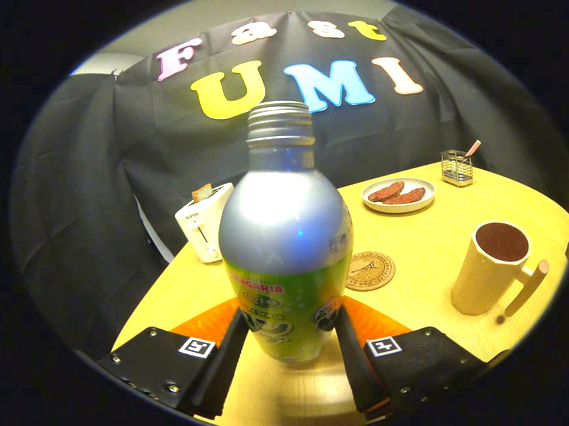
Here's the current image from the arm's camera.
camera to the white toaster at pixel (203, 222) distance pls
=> Depth: 39.9 centimetres.
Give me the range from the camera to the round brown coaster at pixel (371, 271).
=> Approximately 26.6 centimetres.
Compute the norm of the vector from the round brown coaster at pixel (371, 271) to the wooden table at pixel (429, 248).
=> Approximately 11.5 centimetres.
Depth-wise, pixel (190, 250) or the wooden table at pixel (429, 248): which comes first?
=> The wooden table at pixel (429, 248).
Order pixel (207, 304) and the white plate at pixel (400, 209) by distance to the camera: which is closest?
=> Pixel (207, 304) is closer to the camera.
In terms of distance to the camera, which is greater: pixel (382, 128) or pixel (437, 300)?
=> The farther one is pixel (382, 128).
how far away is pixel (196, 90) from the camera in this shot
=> 59.2 centimetres or so.
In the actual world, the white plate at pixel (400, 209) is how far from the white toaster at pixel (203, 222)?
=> Around 43.1 centimetres, point to point.
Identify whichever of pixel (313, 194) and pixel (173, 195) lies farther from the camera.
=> That's pixel (173, 195).
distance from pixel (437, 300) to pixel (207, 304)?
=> It's about 38.2 centimetres.
